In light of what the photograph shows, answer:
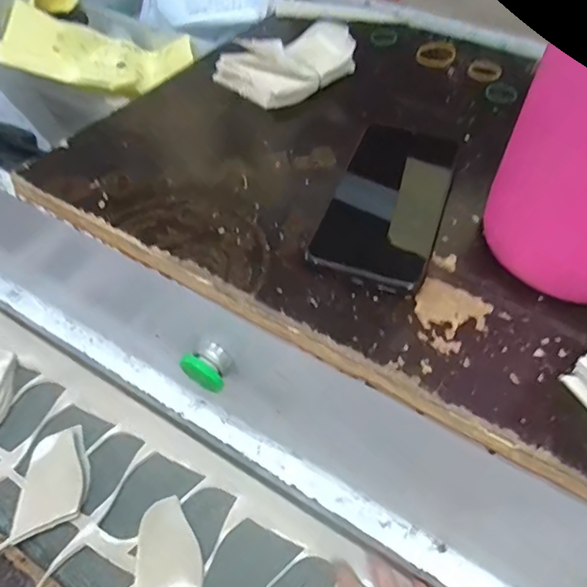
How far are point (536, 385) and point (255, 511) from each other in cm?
35.4

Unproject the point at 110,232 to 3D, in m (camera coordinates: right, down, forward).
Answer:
(-0.125, -0.042, 0.352)

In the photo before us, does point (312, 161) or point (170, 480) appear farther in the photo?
point (170, 480)

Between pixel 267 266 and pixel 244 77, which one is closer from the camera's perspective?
pixel 267 266

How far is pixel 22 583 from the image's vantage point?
513 mm

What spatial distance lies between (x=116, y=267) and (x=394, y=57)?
0.444m

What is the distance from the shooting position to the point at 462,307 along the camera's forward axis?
1.018ft

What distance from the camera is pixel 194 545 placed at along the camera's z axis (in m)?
0.502

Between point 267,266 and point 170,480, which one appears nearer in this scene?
point 267,266

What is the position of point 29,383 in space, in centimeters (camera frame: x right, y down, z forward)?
(-32.4, 11.1, 63.3)

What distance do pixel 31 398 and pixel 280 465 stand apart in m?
0.340

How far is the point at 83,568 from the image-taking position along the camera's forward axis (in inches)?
19.99

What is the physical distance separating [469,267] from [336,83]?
0.245 metres

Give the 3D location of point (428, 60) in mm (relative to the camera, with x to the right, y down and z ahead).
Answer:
(134, -232, 513)

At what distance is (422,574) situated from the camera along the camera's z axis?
1.381 feet

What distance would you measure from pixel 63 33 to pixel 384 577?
643mm

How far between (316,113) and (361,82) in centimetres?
6.2

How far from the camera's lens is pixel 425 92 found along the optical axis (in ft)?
1.553

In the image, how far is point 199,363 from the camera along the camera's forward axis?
391 mm

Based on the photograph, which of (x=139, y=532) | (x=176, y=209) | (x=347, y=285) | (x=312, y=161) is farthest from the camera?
(x=139, y=532)

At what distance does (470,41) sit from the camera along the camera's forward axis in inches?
22.20

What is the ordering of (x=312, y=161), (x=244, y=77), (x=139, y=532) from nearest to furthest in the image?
(x=312, y=161) < (x=244, y=77) < (x=139, y=532)

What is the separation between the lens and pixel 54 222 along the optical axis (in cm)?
73.2
